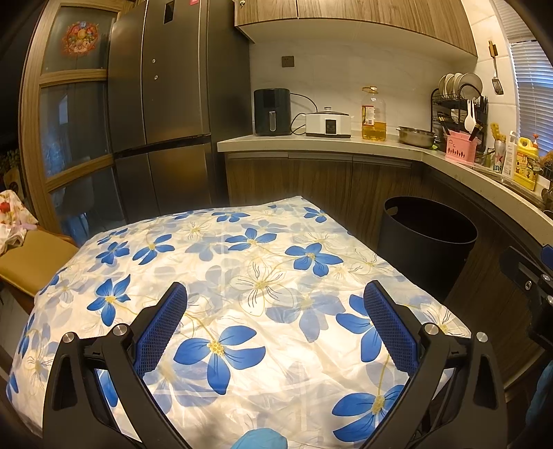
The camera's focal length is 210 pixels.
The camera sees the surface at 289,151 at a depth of 93 centimeters.
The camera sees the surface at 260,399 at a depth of 16 centimeters.
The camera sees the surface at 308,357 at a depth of 21 centimeters.
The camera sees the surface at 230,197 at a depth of 110 centimeters.
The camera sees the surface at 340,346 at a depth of 22 centimeters.
